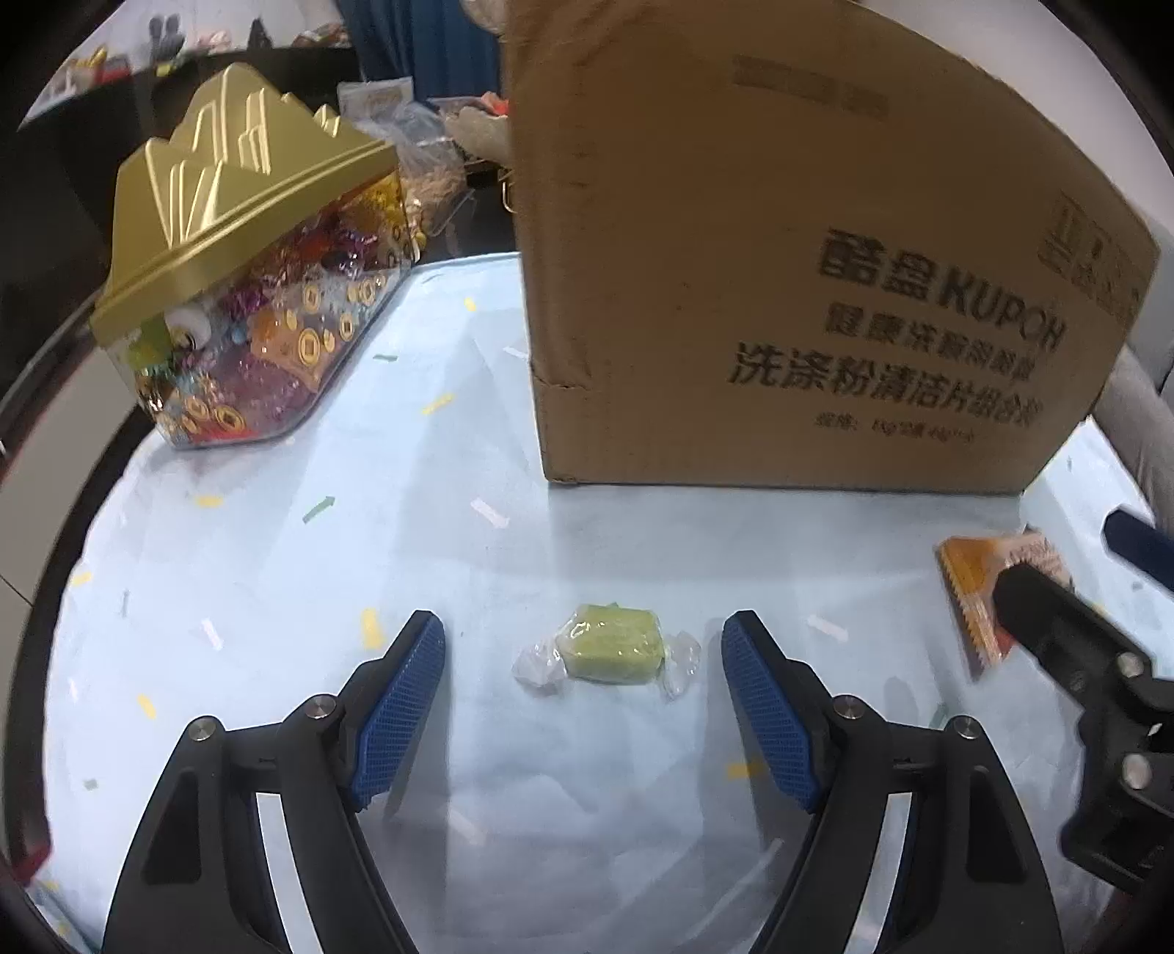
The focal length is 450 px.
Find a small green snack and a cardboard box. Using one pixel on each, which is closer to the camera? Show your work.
Small green snack: pixel (609, 643), depth ≈ 11.0 cm
Cardboard box: pixel (808, 253), depth ≈ 8.0 cm
Compare the depths: 8.0 < 11.0
Answer: cardboard box
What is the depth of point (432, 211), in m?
0.363
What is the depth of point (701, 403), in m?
0.119
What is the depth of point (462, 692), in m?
0.110
